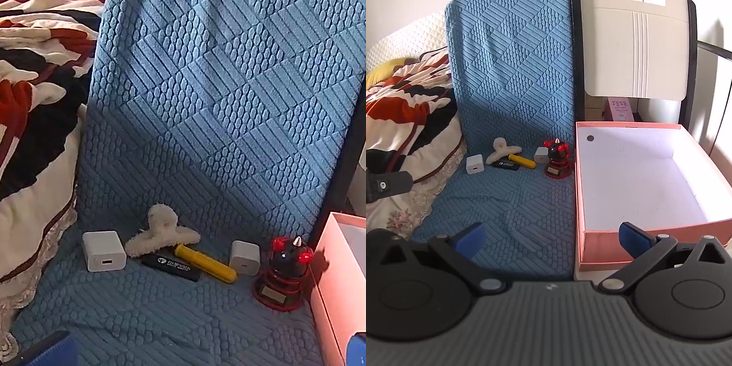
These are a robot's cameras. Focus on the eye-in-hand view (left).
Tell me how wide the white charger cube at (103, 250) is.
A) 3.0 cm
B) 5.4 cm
B) 5.4 cm
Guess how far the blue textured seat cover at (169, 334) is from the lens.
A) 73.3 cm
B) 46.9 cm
B) 46.9 cm
